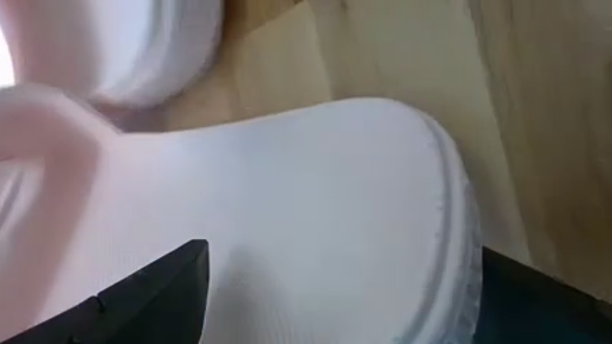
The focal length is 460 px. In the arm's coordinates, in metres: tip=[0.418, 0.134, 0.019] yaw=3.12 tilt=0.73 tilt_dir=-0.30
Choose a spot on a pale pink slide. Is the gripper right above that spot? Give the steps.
Pale pink slide: at (266, 238)
Going straight down, the gripper lands at: (340, 264)
Error right in the image ≈ -0.016 m
Error up in the image ≈ 0.006 m
Image right, in the arm's axes = (cos(yaw), sin(yaw)) = (cos(3.12), sin(3.12)) = (-1.000, 0.022)
Image up, in the arm's axes = (-sin(yaw), cos(yaw)) = (-0.022, -1.000)
Move = error right × image right + error up × image up = -0.016 × (-1.000, 0.022) + 0.006 × (-0.022, -1.000) = (0.016, -0.006) m
Goal = tip + move = (0.418, 0.134) + (0.016, -0.006) = (0.434, 0.128) m
Distance to move = √(0.016² + (-0.006)²) = 0.017 m
Lined up (within 0.02 m)? 0.017 < 0.02, so yes
